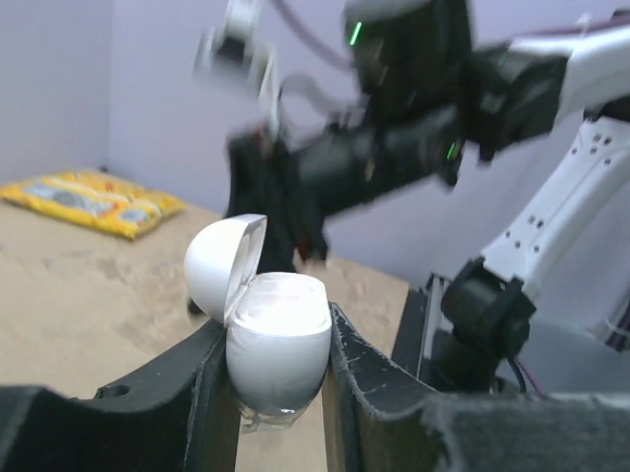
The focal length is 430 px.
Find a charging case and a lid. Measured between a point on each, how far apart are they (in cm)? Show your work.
Charging case: pixel (274, 315), depth ~ 11.0 cm
Lid: pixel (221, 259), depth ~ 10.4 cm
Difference in the image plane ~ 1.9 cm
Depth difference = 11.0 - 10.4 = 0.6 cm
Straight-line distance = sqrt(difference in the image plane**2 + depth difference**2) = sqrt(1.9**2 + 0.6**2) = 2.0 cm
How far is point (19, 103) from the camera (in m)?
0.70
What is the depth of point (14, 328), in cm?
43.0
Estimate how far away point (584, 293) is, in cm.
69.7
